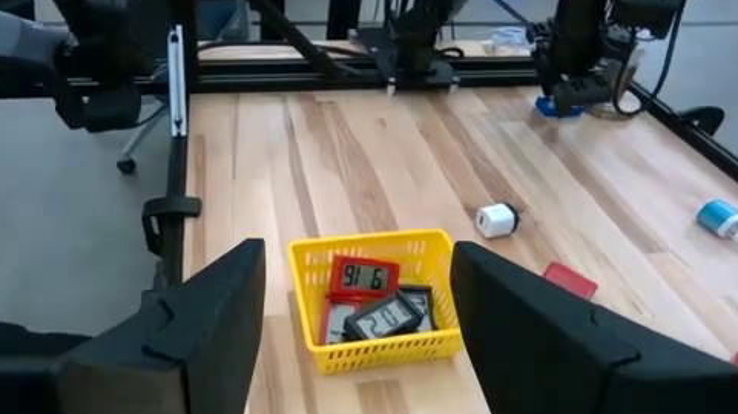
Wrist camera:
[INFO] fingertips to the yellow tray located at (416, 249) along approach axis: 32.7 cm
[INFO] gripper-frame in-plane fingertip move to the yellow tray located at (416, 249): 8.6 cm right, 17.7 cm down
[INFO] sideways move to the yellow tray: 8.6 cm right
